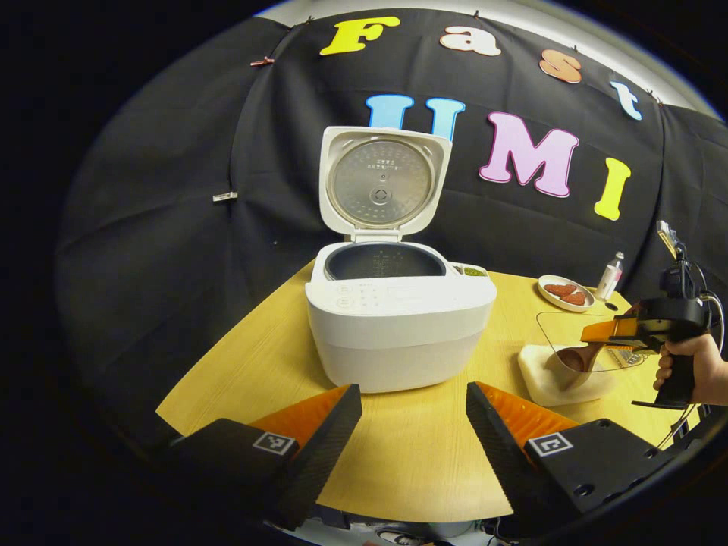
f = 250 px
Input: At what distance from the camera does the dark round pot at (384, 262) appear? Report lengths in centimetres. Just the number.
Output: 48.9
Input: Along the viewing direction, how far away is the glossy white plastic rice cooker at (400, 326)? Report lengths in centimetres. Just the number.
Output: 23.1
Input: Is point (471, 133) further back in the scene than the pale wood-grain table at (417, 455)?
Output: yes
Input: i need the depth for point (293, 329)
Report lengths in centimetres. Just the number.
Output: 44.4
Input: Depth reading at point (403, 328)? Report lengths in centimetres. Just the number.
Output: 23.2
Input: Can you estimate how far the dark round pot at (384, 262) is from the glossy white plastic rice cooker at (400, 326)? Report lengths in centimetres. Just the number.
Output: 27.2
